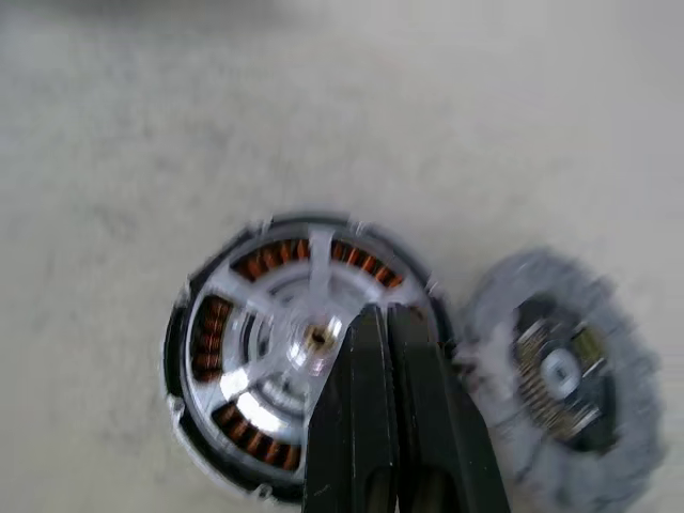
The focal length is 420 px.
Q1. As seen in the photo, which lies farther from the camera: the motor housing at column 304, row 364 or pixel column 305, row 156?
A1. pixel column 305, row 156

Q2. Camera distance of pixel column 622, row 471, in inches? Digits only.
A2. 4.6

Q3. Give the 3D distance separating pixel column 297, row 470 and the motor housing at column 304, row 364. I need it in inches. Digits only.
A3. 1.0

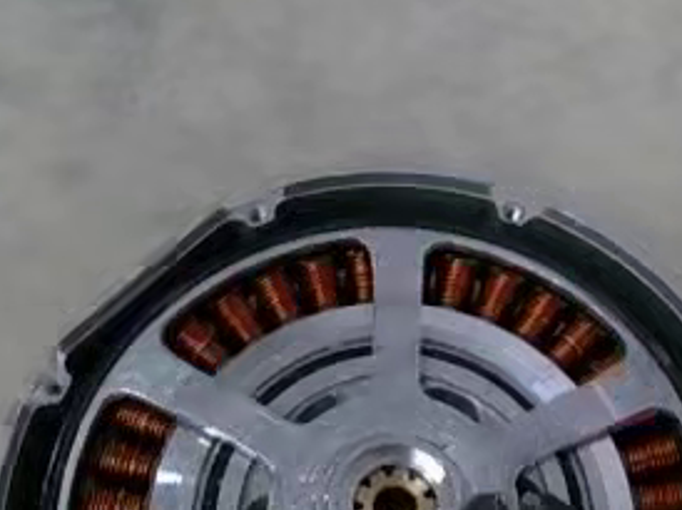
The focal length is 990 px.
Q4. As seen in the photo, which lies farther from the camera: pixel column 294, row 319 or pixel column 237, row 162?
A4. pixel column 237, row 162

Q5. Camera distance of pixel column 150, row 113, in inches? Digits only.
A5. 6.5

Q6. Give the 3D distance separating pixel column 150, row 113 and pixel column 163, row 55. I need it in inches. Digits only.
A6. 0.5

